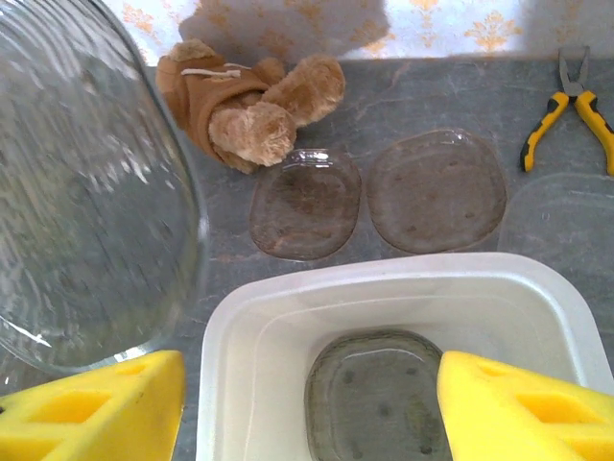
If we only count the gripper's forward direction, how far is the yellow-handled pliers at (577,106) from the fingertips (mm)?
340 mm.
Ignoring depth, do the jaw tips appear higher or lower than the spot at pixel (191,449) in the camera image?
Higher.
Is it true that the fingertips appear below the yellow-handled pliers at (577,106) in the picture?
Yes.
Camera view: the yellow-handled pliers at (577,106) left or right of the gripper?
Right.
